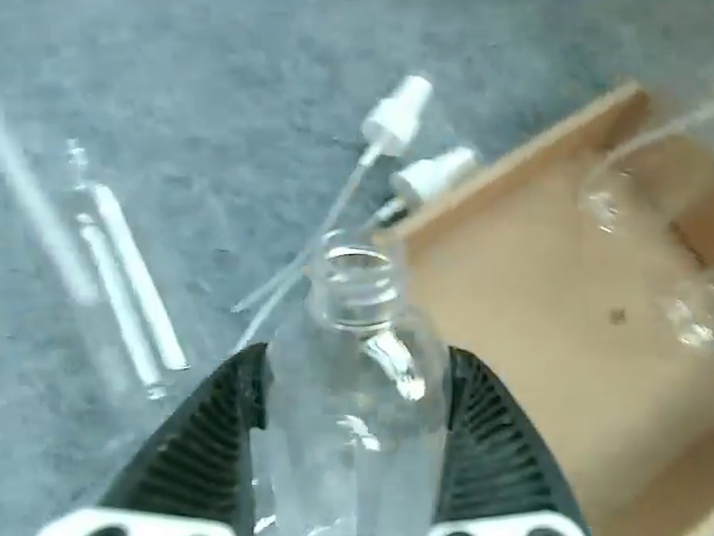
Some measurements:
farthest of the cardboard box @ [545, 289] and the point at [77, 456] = the cardboard box @ [545, 289]
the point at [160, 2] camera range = 0.271m
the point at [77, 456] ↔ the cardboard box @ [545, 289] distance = 0.211m
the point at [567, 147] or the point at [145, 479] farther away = the point at [567, 147]
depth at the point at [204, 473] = 0.086m
